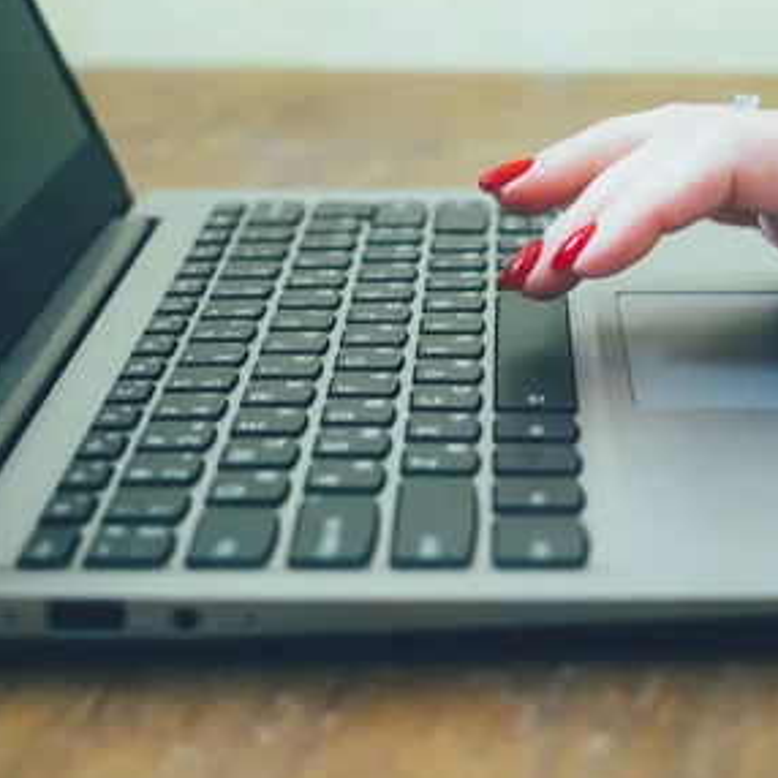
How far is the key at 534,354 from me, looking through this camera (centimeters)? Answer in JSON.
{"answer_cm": 33.2}

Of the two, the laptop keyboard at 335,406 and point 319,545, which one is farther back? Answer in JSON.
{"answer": "laptop keyboard at 335,406"}

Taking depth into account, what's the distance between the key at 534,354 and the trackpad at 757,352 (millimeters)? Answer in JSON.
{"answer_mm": 51}

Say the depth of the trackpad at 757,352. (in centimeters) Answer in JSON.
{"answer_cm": 33.8}

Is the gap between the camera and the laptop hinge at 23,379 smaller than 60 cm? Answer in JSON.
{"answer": true}

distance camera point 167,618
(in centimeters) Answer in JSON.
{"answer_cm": 26.0}

